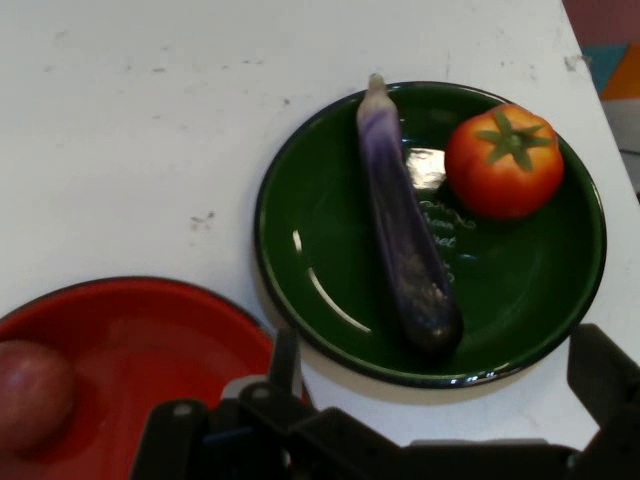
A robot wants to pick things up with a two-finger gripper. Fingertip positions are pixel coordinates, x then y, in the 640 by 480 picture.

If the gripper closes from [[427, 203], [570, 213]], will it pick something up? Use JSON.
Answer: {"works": false, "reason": "slips"}

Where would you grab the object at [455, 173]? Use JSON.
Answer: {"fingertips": [[434, 150], [567, 189]]}

